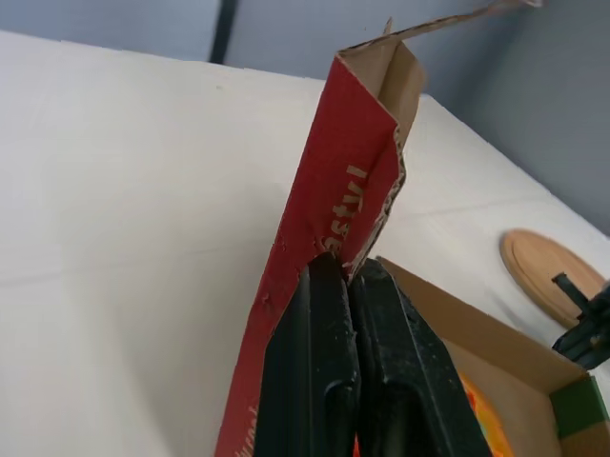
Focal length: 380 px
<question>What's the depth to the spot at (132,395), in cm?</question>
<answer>22.5</answer>
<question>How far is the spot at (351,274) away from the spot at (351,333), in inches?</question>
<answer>0.6</answer>
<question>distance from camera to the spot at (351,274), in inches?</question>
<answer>3.1</answer>
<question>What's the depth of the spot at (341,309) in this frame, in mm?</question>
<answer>68</answer>
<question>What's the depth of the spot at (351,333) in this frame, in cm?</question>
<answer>6.4</answer>
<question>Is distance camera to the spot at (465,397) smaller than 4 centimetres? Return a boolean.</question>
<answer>false</answer>
